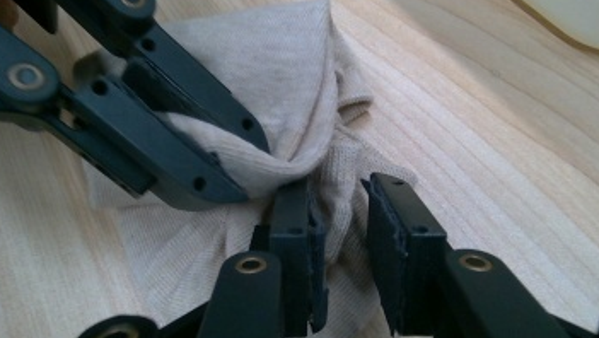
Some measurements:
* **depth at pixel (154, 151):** 7.8 cm.
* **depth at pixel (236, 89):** 10.7 cm.
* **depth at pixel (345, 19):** 15.3 cm.
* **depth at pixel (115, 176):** 8.1 cm.
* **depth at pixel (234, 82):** 10.7 cm.
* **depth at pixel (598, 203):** 11.2 cm.
